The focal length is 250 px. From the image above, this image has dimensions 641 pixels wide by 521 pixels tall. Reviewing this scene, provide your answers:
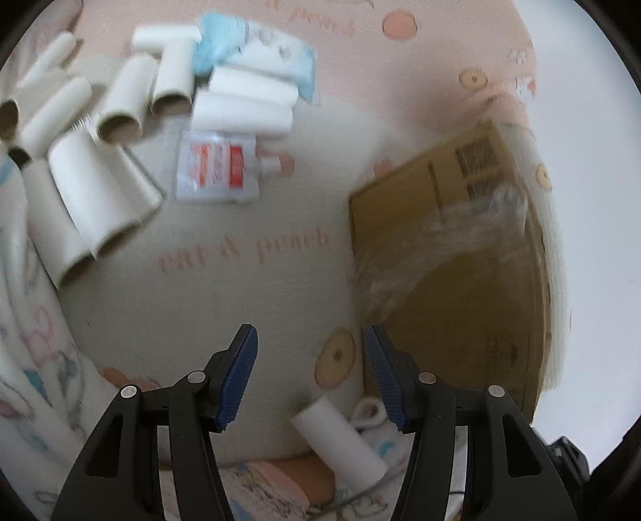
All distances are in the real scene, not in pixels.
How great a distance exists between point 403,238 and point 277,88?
207 millimetres

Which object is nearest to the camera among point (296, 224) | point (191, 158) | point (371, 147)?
point (191, 158)

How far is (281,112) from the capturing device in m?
0.213

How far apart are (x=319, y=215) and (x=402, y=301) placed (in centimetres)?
12.4

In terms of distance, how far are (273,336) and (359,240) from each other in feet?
0.464

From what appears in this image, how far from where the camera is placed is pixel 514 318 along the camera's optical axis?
129 mm

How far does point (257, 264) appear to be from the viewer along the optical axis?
0.216m

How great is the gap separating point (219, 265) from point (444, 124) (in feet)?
1.708

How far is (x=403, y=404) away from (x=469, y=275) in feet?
0.457

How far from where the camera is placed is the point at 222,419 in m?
0.063

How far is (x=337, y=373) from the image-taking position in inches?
9.64

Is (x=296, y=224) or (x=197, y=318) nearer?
(x=197, y=318)

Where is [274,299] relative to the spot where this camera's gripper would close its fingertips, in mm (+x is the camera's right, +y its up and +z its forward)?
(-38, 4, 90)

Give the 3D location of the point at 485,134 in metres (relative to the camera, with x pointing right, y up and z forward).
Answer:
(0.142, 0.111, 0.149)

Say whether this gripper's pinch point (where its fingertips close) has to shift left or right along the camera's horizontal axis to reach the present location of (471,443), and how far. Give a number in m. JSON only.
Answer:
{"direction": "right", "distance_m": 0.050}

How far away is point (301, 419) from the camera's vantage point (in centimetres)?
19.2

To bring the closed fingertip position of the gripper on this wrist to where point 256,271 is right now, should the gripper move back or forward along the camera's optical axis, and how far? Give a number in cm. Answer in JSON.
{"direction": "forward", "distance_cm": 8.5}

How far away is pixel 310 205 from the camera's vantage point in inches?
10.18

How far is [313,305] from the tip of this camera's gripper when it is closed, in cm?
11.1

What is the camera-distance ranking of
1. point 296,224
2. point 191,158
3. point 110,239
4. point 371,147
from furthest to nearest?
1. point 371,147
2. point 296,224
3. point 191,158
4. point 110,239

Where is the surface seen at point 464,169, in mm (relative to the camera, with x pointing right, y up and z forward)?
(126, 82, 171)

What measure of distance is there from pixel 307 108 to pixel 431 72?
0.275 metres

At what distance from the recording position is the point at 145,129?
165mm

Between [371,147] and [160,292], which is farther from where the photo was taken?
[371,147]

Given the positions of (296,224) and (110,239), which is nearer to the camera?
(110,239)

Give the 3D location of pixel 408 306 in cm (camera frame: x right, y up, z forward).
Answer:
(8.4, -3.7, 21.4)

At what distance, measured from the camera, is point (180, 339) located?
0.559 ft
